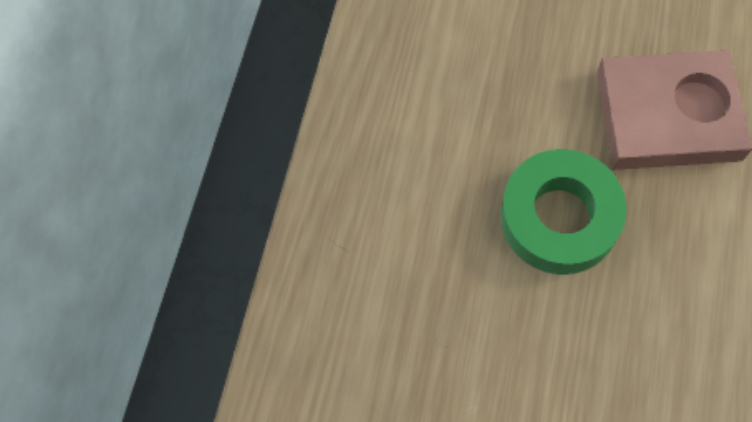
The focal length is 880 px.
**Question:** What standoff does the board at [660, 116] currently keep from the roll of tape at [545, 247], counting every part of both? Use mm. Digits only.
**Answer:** 9

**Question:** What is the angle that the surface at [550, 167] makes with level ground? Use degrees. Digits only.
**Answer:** 1

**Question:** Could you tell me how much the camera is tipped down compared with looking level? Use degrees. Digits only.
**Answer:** 69

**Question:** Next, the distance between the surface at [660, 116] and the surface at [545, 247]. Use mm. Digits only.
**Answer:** 102

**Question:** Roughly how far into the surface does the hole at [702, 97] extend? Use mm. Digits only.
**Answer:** 11

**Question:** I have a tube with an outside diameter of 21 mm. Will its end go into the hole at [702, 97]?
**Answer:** yes

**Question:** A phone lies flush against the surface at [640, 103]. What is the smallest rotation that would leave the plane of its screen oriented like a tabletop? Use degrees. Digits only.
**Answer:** 0

